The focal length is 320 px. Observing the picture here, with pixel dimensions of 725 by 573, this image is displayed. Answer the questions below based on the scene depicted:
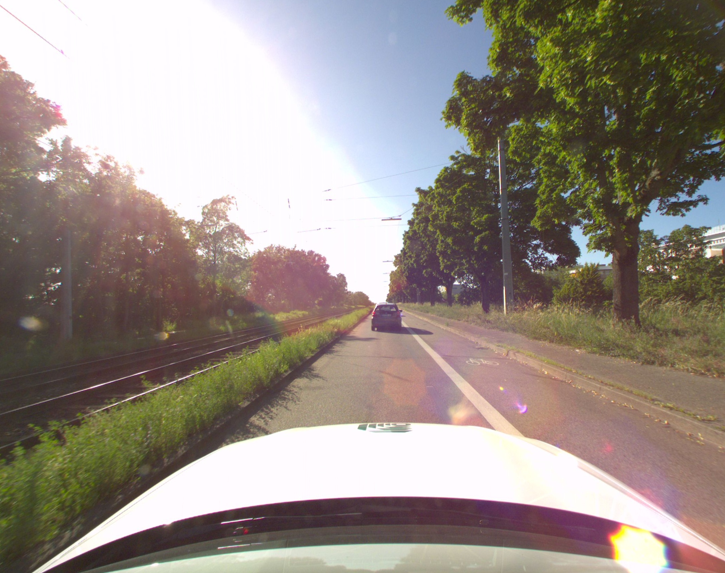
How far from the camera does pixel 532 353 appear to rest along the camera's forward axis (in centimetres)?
795

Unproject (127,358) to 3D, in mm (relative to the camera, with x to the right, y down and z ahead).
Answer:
(-7984, 2456, 11458)

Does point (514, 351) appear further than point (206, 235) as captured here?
No

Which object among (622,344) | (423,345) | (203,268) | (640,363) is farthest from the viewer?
(203,268)

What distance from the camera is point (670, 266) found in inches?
1721

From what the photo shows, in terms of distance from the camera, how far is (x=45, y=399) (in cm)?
616

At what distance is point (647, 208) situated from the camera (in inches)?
315

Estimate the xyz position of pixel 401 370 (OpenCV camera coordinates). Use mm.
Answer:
(866, 1828, 6993)

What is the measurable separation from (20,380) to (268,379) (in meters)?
7.06

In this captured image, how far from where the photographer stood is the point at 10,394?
21.7 ft

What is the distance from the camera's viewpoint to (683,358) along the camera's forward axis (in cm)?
559

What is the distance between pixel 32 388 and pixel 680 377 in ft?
40.4

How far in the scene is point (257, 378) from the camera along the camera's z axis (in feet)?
18.0

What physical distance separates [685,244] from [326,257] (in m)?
61.3

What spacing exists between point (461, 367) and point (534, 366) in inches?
68.9

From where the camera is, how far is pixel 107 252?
2311 cm

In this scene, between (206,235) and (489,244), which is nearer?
(489,244)

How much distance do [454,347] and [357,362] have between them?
3.87m

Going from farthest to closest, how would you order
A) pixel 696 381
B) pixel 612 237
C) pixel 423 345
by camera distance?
1. pixel 423 345
2. pixel 612 237
3. pixel 696 381

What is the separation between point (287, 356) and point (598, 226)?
989 cm

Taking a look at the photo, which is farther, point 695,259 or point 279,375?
point 695,259

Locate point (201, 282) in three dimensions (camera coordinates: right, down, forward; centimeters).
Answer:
(-1579, -31, 3300)

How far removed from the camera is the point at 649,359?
641cm
